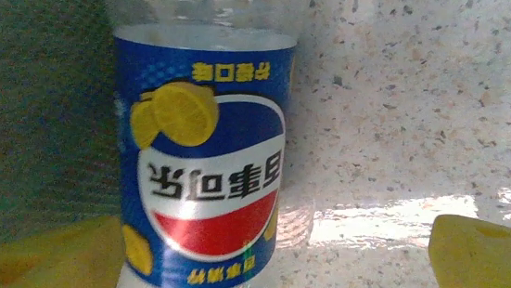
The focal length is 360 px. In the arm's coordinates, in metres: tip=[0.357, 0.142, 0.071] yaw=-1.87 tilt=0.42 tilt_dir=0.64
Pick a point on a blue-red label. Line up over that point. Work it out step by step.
Blue-red label: pixel (174, 227)
Where the gripper would land: (324, 153)
Gap right in the image ≈ -0.032 m
Gap up in the image ≈ -0.007 m
Image right, in the arm's axes = (cos(yaw), sin(yaw)) = (cos(-1.87), sin(-1.87)) = (-0.295, -0.956)
Image up, in the arm's axes = (-sin(yaw), cos(yaw)) = (0.956, -0.295)
Move = gap right × image right + gap up × image up = -0.032 × (-0.295, -0.956) + (-0.007) × (0.956, -0.295) = (0.003, 0.033) m
Target = tip + move = (0.357, 0.142) + (0.003, 0.033) = (0.360, 0.175) m
Length of the move = √(0.003² + 0.033²) = 0.033 m
Lined up already (within 0.02 m)? 0.033 ≥ 0.02, so no
